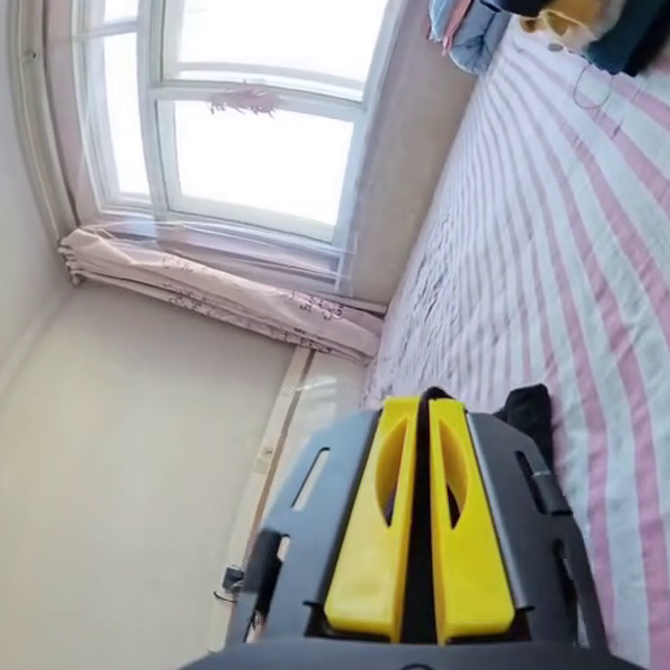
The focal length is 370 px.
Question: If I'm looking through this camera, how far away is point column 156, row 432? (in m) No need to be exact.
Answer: 2.32

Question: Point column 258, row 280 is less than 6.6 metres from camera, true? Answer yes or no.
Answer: yes

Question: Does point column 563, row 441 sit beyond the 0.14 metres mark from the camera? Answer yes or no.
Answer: yes

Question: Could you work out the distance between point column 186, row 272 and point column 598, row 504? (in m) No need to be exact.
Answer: 2.78

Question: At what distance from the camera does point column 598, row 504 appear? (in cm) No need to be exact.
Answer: 15

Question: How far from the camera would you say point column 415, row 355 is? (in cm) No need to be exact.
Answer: 105

